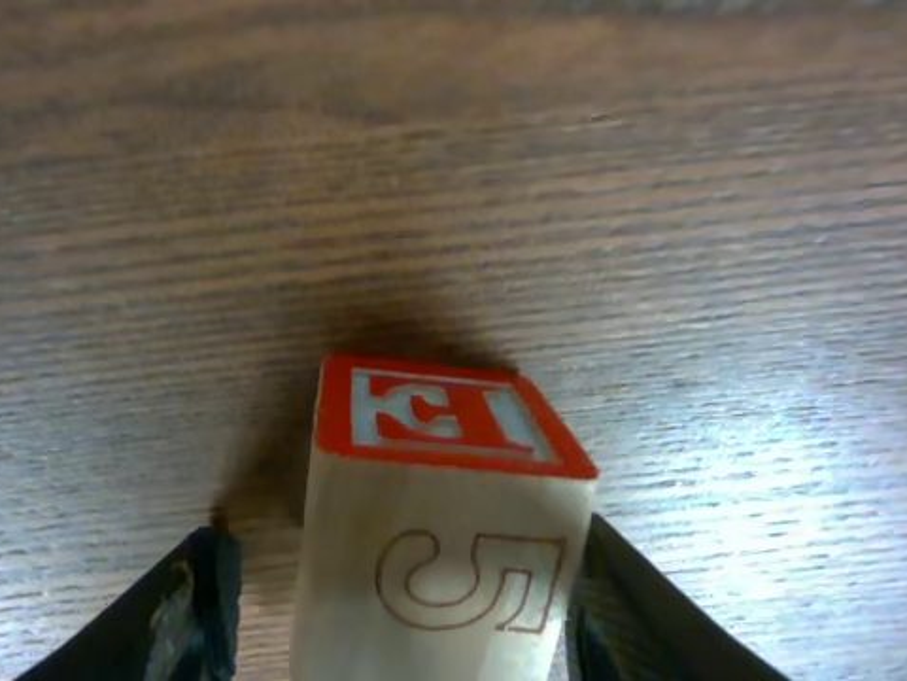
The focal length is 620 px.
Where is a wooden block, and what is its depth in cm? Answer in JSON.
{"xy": [452, 473], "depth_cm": 6.5}
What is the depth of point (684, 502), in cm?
9.9
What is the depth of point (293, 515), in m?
0.097
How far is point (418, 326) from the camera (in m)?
0.089
